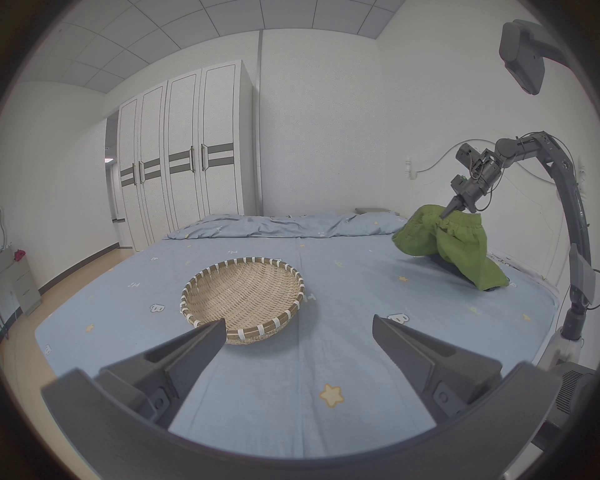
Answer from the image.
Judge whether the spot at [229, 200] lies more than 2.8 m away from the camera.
No.
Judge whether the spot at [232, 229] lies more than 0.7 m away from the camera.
Yes.
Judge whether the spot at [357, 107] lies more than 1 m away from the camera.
Yes.
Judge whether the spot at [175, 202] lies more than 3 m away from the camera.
No.
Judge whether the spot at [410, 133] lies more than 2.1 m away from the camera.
No.
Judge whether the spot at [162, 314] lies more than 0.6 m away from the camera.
No.
